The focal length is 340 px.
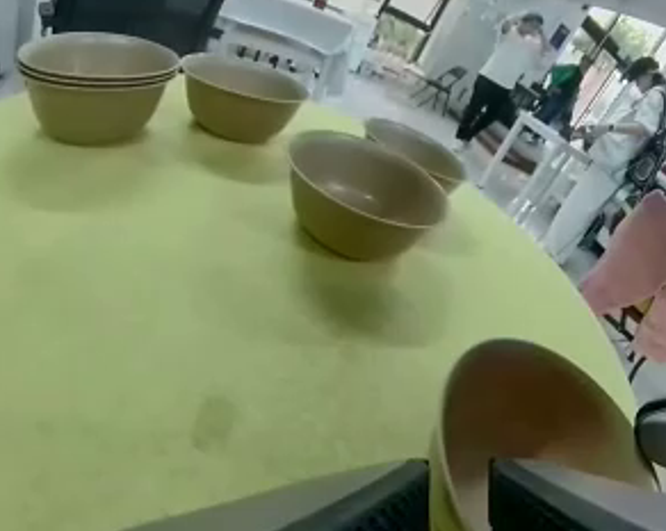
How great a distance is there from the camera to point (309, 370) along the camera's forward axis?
165 millimetres

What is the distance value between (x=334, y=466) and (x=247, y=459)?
0.034m

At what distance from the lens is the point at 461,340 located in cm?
21.0

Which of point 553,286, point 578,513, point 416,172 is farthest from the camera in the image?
point 553,286

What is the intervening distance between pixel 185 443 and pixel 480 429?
117 mm

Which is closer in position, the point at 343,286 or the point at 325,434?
the point at 325,434

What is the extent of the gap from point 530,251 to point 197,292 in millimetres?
348

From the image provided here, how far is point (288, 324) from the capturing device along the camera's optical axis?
18.2 centimetres

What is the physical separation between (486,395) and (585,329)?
0.232 metres

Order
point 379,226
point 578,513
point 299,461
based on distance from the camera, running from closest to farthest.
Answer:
point 578,513
point 299,461
point 379,226

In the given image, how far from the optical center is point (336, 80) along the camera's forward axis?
1.691 m

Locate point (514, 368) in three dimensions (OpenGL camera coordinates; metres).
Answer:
(0.075, -0.044, -0.128)

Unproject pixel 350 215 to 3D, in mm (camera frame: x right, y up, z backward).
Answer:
(9, 27, -193)

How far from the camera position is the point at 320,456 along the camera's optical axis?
0.133m

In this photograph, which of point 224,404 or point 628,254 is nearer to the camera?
point 224,404

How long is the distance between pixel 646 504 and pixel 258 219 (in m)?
0.240

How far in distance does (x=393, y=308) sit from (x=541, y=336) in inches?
5.28

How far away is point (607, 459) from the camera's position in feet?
0.357

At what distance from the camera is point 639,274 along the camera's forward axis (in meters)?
1.044

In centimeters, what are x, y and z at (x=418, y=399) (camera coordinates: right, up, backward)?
(4.1, -6.9, -16.6)

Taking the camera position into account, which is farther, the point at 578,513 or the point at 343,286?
the point at 343,286

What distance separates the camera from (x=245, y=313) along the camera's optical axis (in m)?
0.180

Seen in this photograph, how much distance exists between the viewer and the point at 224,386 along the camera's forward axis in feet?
0.485
